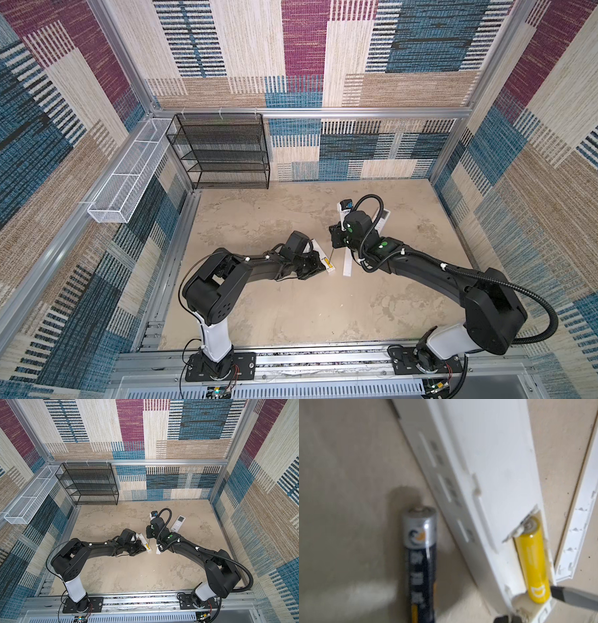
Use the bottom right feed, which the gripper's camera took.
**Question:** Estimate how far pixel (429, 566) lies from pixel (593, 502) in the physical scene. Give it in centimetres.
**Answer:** Approx. 13 centimeters

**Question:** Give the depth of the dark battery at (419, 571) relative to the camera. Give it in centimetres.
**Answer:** Approx. 8 centimeters

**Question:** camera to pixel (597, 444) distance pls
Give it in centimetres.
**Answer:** Approx. 14 centimeters

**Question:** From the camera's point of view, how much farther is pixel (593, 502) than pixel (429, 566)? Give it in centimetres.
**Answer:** Approx. 7 centimeters

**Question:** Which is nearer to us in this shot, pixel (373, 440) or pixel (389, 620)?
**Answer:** Pixel (373, 440)

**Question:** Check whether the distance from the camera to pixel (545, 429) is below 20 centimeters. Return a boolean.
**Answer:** True

